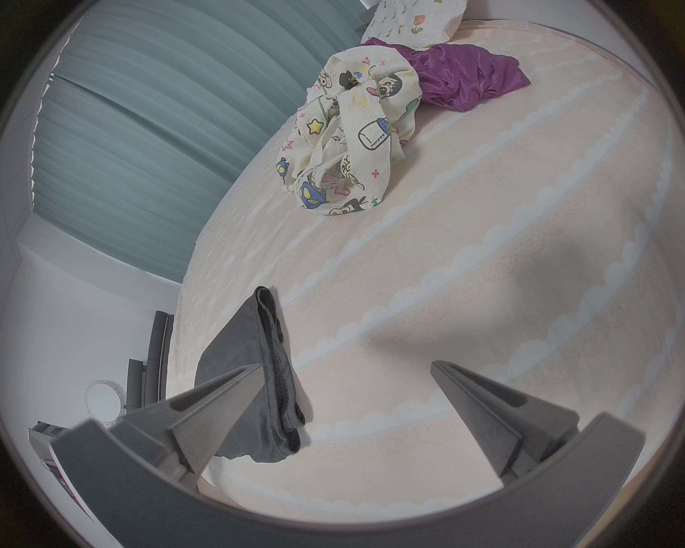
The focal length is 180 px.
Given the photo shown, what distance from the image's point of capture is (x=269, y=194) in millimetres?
419

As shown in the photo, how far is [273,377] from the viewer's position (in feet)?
0.58

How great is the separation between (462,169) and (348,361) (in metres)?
0.20

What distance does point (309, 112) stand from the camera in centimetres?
19.9

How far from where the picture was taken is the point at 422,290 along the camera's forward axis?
13.3 cm

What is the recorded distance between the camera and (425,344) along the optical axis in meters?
0.12

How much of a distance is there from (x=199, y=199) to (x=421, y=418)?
6.473 feet

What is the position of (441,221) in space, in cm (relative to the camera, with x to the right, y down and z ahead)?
(8.3, -4.5, 14.1)

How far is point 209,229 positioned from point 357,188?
1.09 metres

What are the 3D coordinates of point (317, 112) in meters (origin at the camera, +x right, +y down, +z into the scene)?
(-0.033, -0.217, 0.198)

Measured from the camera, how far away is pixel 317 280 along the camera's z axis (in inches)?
8.10

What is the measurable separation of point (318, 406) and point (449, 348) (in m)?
0.13

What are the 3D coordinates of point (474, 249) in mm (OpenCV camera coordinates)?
(97, -18, 117)

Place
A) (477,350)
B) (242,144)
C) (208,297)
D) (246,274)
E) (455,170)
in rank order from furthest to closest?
(242,144)
(208,297)
(246,274)
(455,170)
(477,350)

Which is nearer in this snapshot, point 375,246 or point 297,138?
point 375,246

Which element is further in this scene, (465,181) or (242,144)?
(242,144)

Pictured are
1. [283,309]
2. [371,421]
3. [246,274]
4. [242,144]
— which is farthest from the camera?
[242,144]

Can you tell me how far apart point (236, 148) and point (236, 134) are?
112 millimetres

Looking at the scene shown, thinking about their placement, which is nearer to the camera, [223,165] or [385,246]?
[385,246]

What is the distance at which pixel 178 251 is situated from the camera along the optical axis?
1671 millimetres

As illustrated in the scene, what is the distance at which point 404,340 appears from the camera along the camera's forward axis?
12.8cm

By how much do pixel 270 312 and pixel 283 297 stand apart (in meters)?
0.03

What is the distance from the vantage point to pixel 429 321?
12.2 cm
